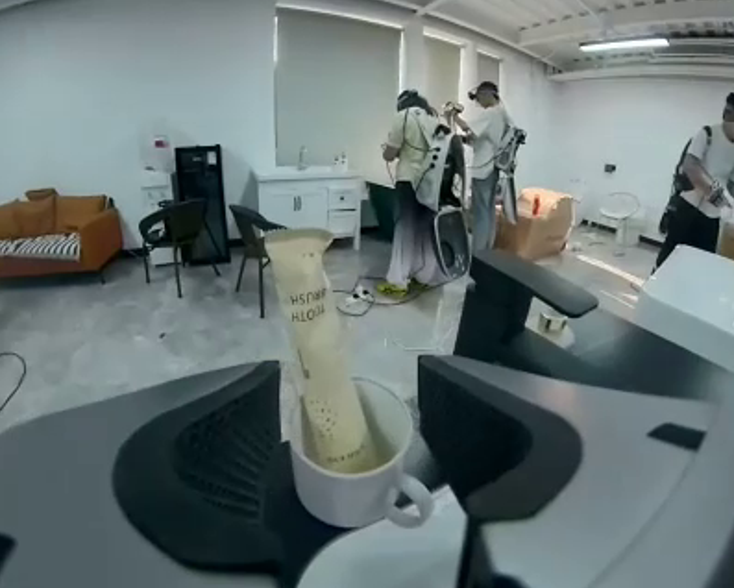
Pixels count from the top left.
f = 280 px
Distance from camera: which is greater, the cup near <357, 479> or pixel <137, 278>?
pixel <137, 278>
From the camera, how far is pixel <148, 97> in feet? No need to be exact. Just the number.
5
The sleeved toothbrush near <318, 354> and pixel <577, 220>: how much farther off is the second one in feet? No need to be exact. Just the number.
13
